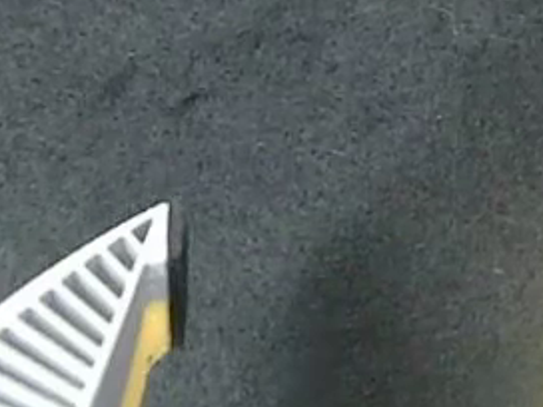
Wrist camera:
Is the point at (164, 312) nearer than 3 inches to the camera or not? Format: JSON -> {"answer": false}
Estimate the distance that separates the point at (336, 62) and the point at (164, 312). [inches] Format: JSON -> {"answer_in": 2.8}
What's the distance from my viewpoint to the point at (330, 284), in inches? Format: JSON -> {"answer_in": 6.4}
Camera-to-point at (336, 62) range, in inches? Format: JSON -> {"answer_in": 6.7}
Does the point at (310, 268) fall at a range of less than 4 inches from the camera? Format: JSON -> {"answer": false}
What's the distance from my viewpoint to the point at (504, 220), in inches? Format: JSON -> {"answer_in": 6.5}
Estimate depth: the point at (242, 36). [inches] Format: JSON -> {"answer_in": 6.7}
